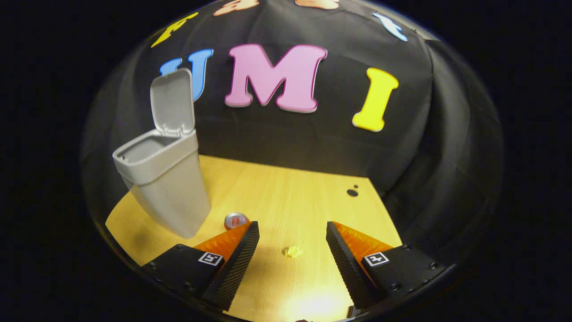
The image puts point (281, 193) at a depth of 54 centimeters.
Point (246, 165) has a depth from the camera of 69 centimeters.
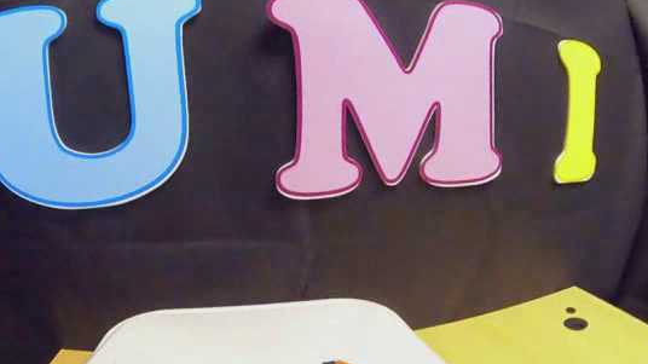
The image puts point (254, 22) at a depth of 44 centimeters.
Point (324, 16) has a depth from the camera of 45 centimeters.
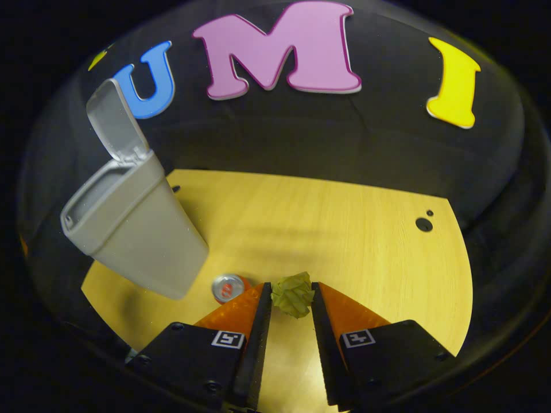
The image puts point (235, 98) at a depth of 36 centimeters.
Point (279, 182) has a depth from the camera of 58 centimeters.
